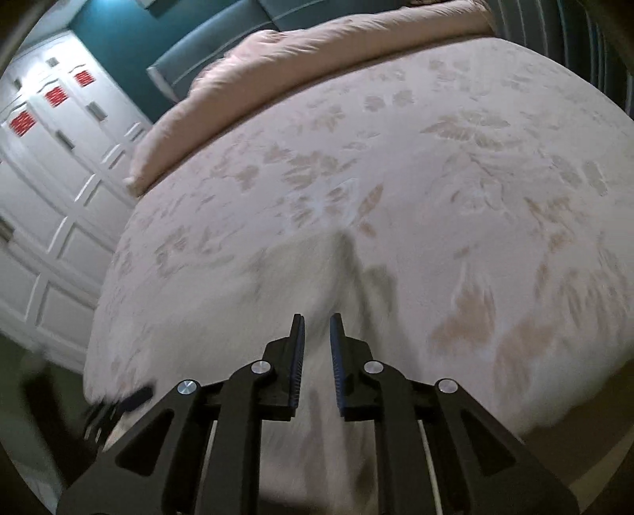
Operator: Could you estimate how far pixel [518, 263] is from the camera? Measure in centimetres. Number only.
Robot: 16.3
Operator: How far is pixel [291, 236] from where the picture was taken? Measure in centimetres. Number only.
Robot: 30.2
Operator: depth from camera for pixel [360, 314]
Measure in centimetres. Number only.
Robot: 20.5
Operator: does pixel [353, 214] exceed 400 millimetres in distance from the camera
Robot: Nope.
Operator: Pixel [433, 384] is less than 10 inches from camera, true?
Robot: Yep.
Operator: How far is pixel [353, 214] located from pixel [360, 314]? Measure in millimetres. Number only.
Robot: 123
